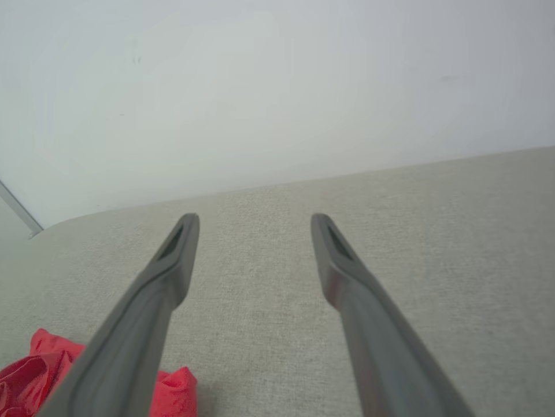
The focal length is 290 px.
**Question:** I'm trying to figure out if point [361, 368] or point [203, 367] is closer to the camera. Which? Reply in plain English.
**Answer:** That's point [361, 368].

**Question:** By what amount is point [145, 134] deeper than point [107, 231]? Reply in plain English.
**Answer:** The gap is 145 millimetres.

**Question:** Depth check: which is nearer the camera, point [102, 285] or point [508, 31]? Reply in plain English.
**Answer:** Closer: point [102, 285]

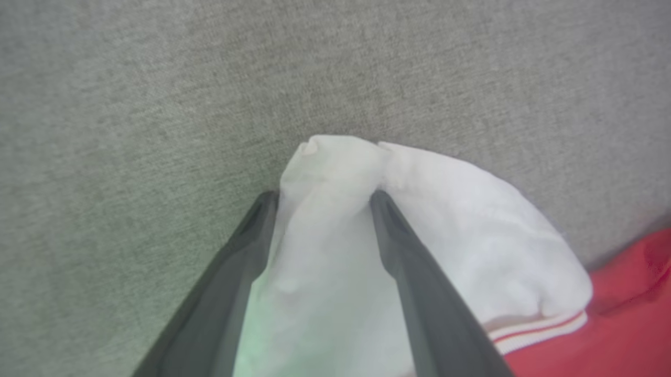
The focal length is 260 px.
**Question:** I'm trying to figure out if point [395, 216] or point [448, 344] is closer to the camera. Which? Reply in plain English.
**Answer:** That's point [448, 344].

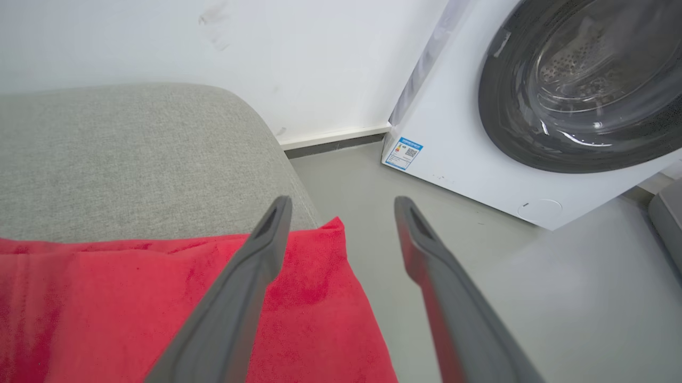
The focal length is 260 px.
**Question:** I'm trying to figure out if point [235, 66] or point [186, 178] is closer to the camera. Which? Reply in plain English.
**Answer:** That's point [186, 178].

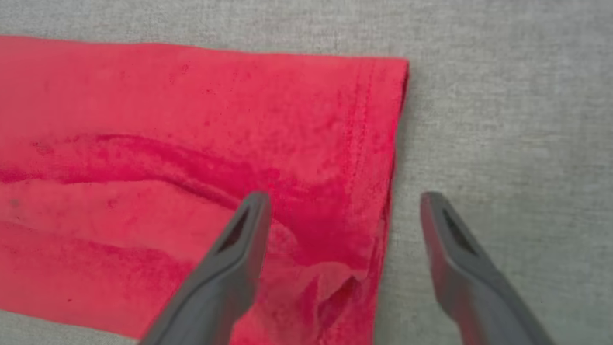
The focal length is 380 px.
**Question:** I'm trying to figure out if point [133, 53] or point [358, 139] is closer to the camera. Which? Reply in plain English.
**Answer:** That's point [358, 139].

